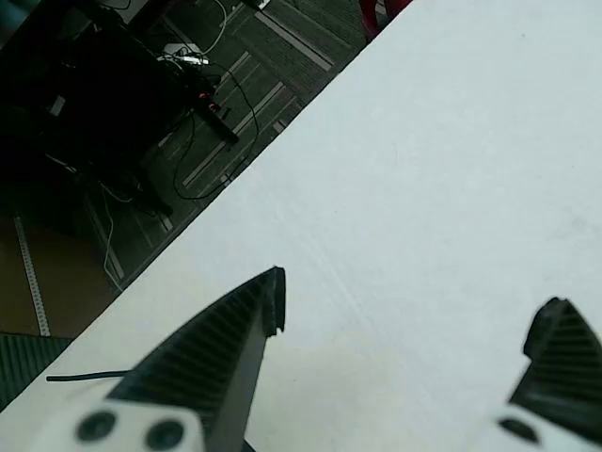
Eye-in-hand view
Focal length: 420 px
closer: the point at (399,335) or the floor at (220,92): the point at (399,335)
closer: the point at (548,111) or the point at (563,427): the point at (563,427)
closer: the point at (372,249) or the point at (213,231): the point at (372,249)
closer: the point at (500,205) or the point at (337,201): the point at (500,205)
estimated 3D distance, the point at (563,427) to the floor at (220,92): 163.5 cm
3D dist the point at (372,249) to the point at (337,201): 4.8 cm
